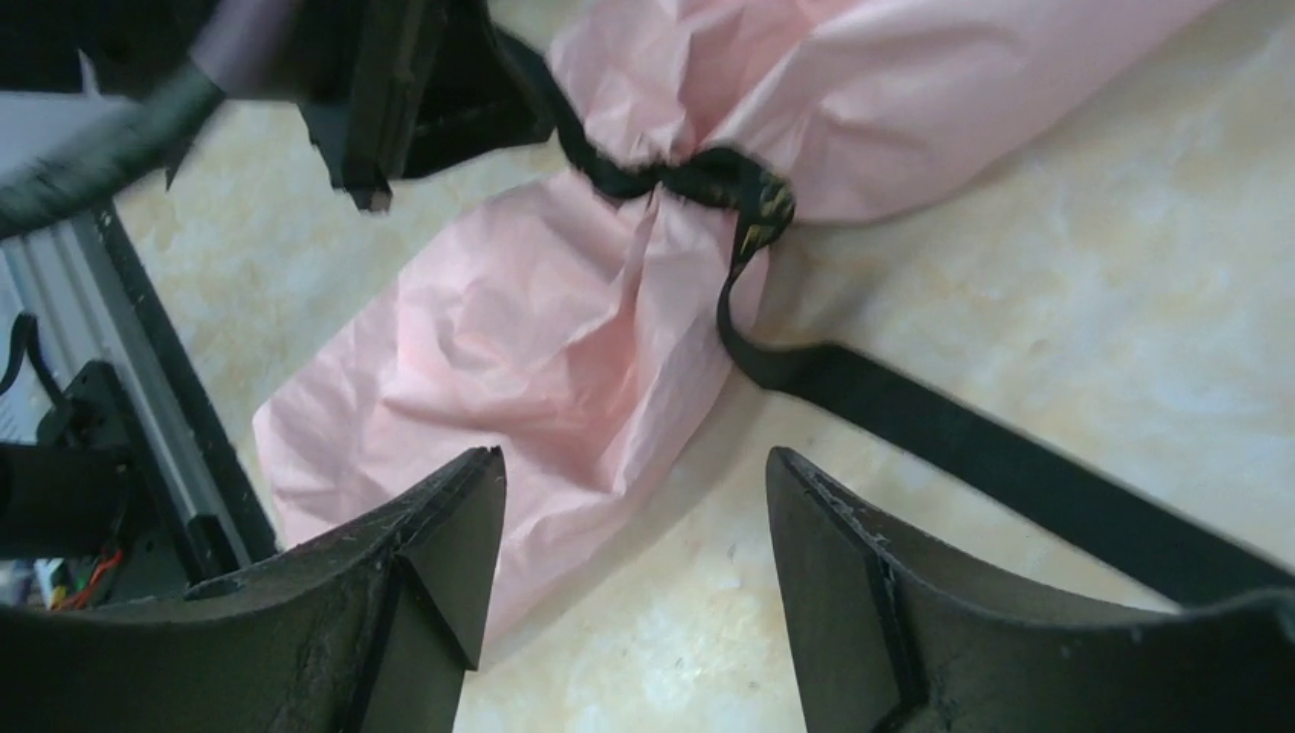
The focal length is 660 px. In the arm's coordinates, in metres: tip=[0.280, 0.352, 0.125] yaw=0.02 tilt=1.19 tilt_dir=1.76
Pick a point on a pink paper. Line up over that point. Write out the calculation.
Pink paper: at (532, 347)
Going straight down, the gripper lands at: (752, 502)
Offset right in the picture ≈ -0.065 m
Offset up in the picture ≈ 0.053 m
Picture right, in the arm's axes = (cos(yaw), sin(yaw)) = (cos(0.02), sin(0.02)) = (1.000, 0.020)
Picture up, in the arm's axes = (-sin(yaw), cos(yaw)) = (-0.020, 1.000)
Move = offset right · picture right + offset up · picture up = -0.065 · (1.000, 0.020) + 0.053 · (-0.020, 1.000) = (-0.066, 0.052) m
Target = tip + move = (0.280, 0.352) + (-0.066, 0.052) = (0.214, 0.404) m
Length of the move = √((-0.066)² + 0.052²) = 0.084 m
Lined up already (within 0.02 m)? 0.084 ≥ 0.02, so no
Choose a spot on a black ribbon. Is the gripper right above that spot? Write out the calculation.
Black ribbon: at (1198, 568)
Going straight down, the gripper lands at: (752, 502)
Offset right in the picture ≈ 0.132 m
Offset up in the picture ≈ -0.025 m
Picture right, in the arm's axes = (cos(yaw), sin(yaw)) = (cos(0.02), sin(0.02)) = (1.000, 0.020)
Picture up, in the arm's axes = (-sin(yaw), cos(yaw)) = (-0.020, 1.000)
Move = offset right · picture right + offset up · picture up = 0.132 · (1.000, 0.020) + (-0.025) · (-0.020, 1.000) = (0.133, -0.022) m
Target = tip + move = (0.280, 0.352) + (0.133, -0.022) = (0.413, 0.330) m
Length of the move = √(0.133² + (-0.022)²) = 0.135 m
Lined up (within 0.02 m)? 0.135 ≥ 0.02, so no
